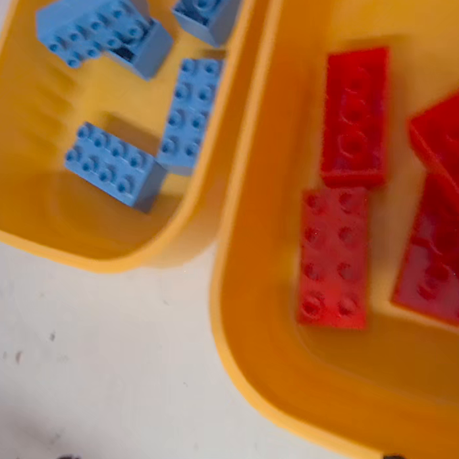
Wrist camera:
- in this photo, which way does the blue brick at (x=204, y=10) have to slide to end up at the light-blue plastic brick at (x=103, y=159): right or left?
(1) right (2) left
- 2
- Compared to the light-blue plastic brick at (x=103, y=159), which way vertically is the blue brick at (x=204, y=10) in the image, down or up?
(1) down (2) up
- 2
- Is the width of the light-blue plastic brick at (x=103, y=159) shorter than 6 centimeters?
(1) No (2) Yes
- 2
